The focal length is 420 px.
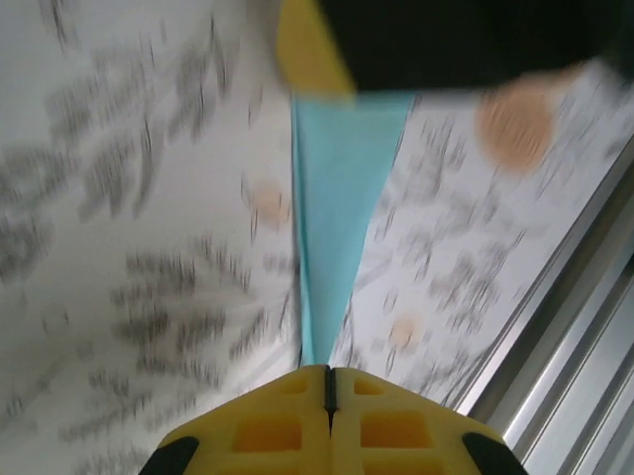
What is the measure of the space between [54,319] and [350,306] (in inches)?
3.55

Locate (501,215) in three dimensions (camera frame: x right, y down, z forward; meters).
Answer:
(0.075, -0.009, 0.170)

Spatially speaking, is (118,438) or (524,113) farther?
(524,113)

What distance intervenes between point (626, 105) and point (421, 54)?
0.161m

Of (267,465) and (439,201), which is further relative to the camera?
(439,201)

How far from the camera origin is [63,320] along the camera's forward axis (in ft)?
0.390

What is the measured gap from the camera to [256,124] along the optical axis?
13.5cm

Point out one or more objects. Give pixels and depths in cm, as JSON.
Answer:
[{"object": "paper plane", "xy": [341, 190], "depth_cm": 14.6}]

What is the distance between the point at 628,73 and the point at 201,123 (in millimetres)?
106

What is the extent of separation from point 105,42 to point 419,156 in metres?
0.108

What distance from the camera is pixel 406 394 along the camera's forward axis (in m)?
0.077

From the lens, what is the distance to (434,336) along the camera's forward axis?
0.161 meters

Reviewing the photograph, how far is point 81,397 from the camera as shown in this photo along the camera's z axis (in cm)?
12.1

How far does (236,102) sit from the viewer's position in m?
0.133

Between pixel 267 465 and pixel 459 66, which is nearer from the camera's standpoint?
pixel 267 465

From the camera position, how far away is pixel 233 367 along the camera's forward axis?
13.5cm

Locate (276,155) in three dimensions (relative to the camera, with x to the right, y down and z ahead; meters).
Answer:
(-0.013, -0.027, 0.138)

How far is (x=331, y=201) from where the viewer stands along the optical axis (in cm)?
14.5
